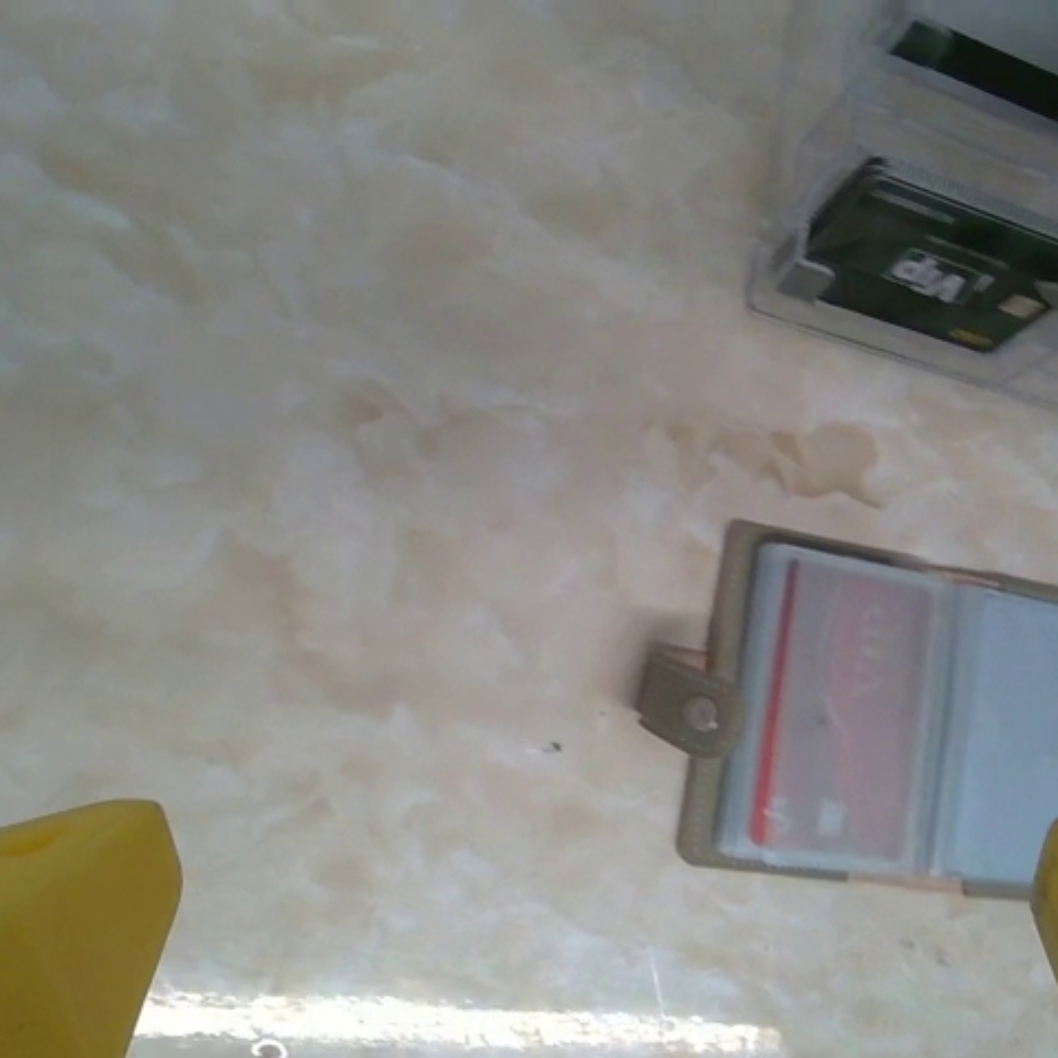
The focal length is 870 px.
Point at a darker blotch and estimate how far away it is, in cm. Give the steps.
Position in the image: (827, 457)
Edges: (825, 424), (825, 494)
Apparent size = 494 - 424 = 70 px
Real size ~ 2.3 cm
Depth = focal length * real size / apparent size = 870 * 2.3 / 70 = 28.6 cm
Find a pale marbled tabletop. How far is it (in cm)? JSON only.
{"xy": [239, 331], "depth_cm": 23.3}
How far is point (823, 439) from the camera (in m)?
0.285
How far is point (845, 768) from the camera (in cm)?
26.7
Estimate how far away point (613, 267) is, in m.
0.268
